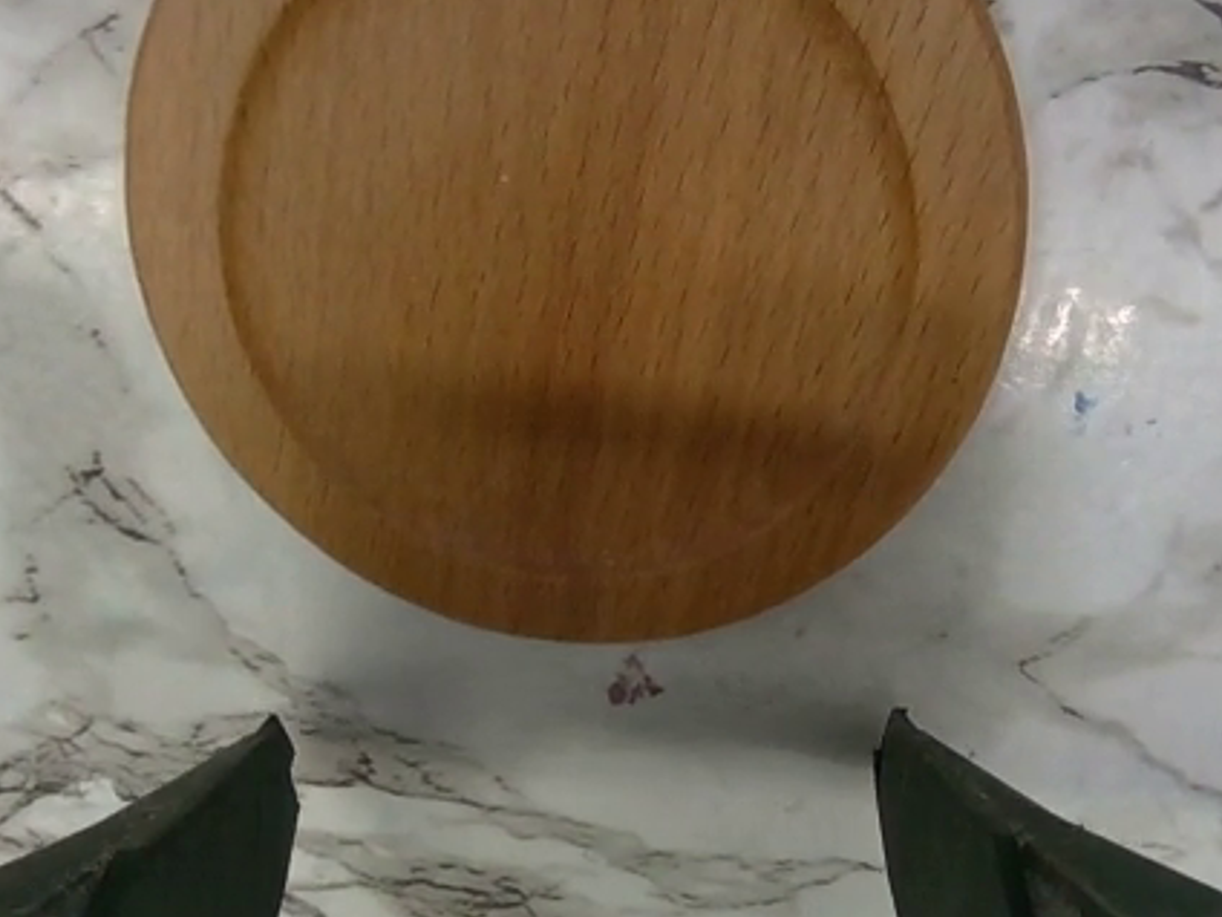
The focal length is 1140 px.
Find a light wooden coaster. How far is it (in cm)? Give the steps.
Location: (574, 246)
Edge pixels: (139, 278), (1018, 278)
Apparent size = 1018 - 139 = 879 px
True size ≈ 9.0 cm
Distance from the camera = focal length * true size / apparent size = 1140 * 9.0 / 879 = 11.7 cm
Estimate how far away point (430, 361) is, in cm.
12.1
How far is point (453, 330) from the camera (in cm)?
11.9
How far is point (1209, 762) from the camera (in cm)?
15.1
